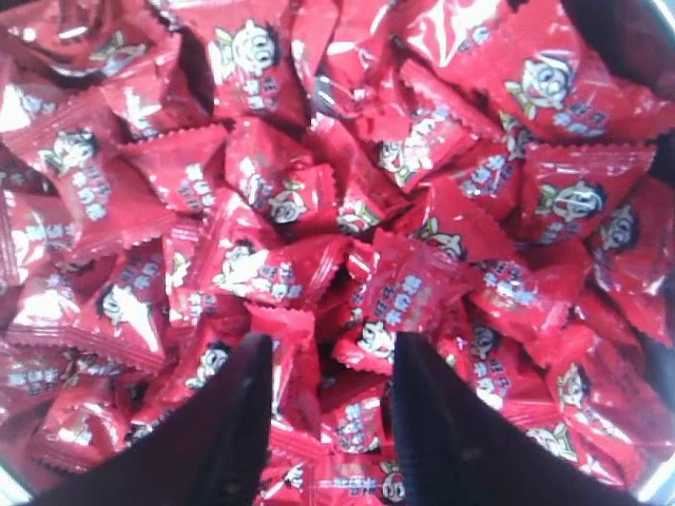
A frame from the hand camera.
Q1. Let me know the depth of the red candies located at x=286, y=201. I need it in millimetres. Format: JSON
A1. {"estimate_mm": 145}

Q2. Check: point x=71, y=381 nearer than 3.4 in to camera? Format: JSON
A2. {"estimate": false}

